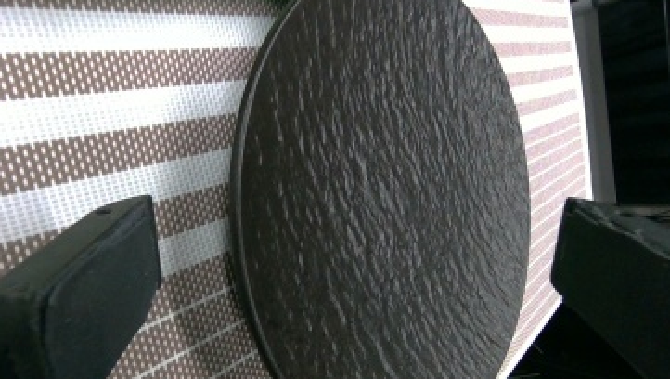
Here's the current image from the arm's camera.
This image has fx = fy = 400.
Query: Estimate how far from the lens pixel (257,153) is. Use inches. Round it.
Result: That's 5 inches.
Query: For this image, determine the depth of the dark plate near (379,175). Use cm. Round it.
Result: The camera is 18 centimetres from the dark plate near (379,175).
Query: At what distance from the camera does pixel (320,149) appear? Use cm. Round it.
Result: I'd say 15 centimetres.
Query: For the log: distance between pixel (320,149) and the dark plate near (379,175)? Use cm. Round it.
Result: Looks like 4 centimetres.
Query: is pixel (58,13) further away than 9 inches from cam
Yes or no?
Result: No.
